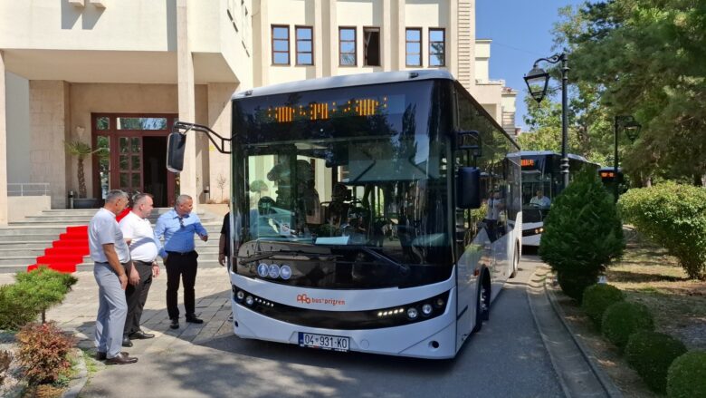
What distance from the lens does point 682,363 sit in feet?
12.9

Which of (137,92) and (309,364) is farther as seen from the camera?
(137,92)

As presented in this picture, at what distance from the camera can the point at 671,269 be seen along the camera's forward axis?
1177 cm

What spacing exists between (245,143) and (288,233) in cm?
120

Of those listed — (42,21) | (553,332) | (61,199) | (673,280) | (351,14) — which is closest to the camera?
(553,332)

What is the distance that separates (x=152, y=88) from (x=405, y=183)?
17.3 m

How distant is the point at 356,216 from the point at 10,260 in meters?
12.3

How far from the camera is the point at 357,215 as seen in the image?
5.46m

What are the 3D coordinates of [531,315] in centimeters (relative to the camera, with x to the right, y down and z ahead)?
(285, 185, 827)

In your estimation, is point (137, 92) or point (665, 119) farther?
point (137, 92)

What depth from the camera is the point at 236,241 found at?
6062 millimetres

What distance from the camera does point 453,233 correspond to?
5203mm

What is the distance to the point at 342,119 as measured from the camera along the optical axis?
18.4 ft

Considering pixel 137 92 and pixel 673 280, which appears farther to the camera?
pixel 137 92

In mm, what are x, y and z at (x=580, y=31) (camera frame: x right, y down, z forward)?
(13328, -9804, 30344)

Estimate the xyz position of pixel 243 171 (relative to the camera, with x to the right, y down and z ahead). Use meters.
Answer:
(-1.29, -0.32, 6.07)

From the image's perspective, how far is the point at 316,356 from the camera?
609 centimetres

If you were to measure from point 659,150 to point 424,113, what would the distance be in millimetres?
10955

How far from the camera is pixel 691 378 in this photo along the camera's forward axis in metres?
3.74

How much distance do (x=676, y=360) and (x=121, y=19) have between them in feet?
52.4

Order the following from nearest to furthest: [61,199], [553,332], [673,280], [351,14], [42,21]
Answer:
[553,332] < [673,280] < [42,21] < [61,199] < [351,14]

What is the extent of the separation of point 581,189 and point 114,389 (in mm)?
7179

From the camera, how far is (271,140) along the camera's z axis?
5934 millimetres
